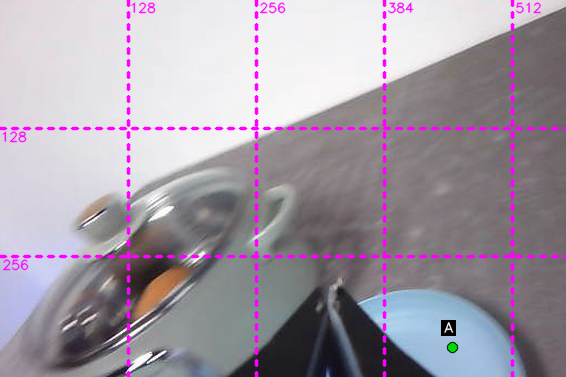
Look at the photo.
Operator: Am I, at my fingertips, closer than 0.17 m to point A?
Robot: No
